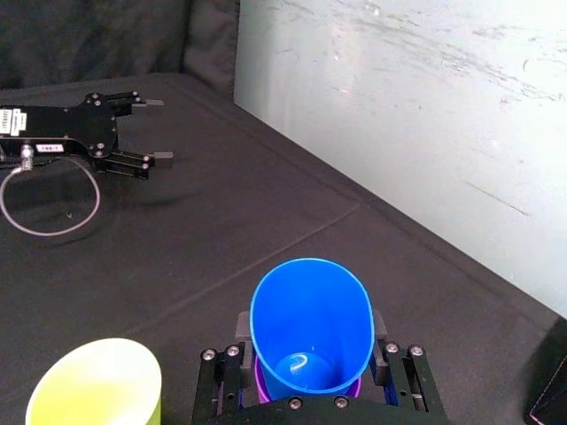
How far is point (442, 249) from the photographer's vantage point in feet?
1.42

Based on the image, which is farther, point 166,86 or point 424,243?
point 166,86

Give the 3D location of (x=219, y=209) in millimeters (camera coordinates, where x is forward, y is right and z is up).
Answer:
(442, -86, 11)

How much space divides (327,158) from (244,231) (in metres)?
0.59

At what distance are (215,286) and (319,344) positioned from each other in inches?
6.83

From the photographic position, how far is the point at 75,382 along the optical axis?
0.20 metres

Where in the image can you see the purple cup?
[259, 380]

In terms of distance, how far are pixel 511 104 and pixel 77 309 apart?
26.16 inches

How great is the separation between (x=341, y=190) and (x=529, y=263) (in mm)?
394

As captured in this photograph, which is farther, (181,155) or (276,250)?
(181,155)

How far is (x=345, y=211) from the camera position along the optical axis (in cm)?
47.0

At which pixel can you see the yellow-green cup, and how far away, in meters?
(98,390), 0.211 meters

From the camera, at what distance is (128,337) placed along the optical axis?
0.29 m

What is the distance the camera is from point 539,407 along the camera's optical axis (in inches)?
10.71

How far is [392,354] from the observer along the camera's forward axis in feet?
0.50

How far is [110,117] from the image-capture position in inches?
13.95

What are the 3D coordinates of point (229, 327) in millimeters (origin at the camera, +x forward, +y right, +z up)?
(315, -52, -99)

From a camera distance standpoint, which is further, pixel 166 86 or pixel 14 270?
pixel 166 86

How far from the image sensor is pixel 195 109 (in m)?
0.66

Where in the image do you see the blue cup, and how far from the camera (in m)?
[310, 328], 0.195 m
